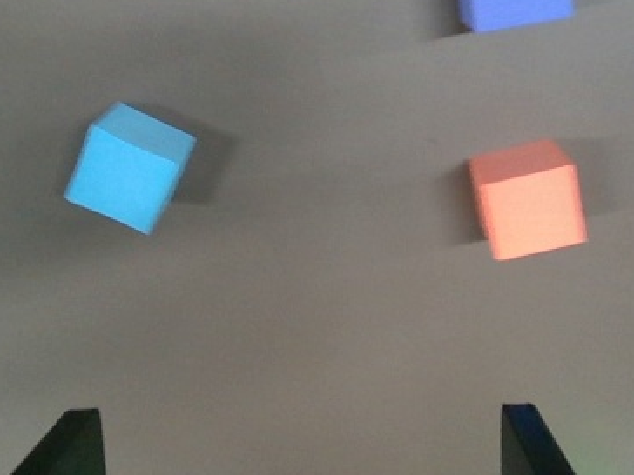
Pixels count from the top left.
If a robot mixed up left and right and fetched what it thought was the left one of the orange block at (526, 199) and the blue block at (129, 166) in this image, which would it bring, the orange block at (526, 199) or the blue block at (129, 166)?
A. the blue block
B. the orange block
B
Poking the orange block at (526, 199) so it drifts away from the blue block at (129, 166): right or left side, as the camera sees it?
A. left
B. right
A
